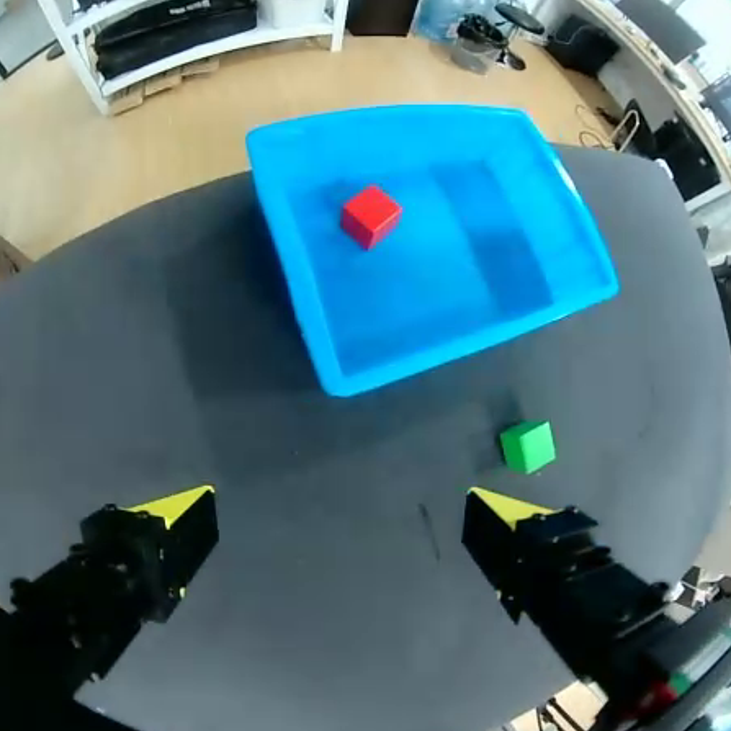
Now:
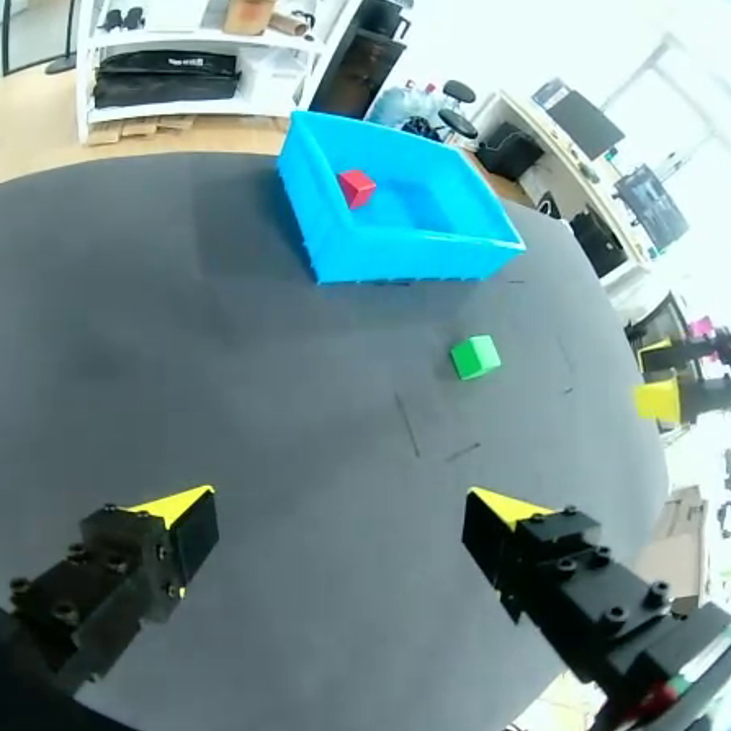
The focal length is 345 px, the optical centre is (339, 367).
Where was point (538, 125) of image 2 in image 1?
[609, 19]
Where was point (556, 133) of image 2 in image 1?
[631, 29]
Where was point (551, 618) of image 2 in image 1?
on the gripper
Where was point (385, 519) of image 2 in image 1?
[396, 609]
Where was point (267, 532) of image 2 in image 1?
[293, 621]
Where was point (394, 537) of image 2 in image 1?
[404, 620]
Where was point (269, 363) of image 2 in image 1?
[282, 494]
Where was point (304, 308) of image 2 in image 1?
[317, 423]
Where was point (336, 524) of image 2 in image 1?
[350, 615]
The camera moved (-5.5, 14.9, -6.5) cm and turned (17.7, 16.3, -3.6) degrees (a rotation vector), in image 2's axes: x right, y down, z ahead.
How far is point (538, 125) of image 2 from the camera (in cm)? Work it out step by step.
Match in image 1: (609, 19)
Lens distortion: too large to triangulate
Depth by eye ≈ 160.4 cm
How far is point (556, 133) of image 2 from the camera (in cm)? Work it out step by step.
Match in image 1: (631, 29)
Lens distortion: too large to triangulate
Depth by eye ≈ 160.0 cm
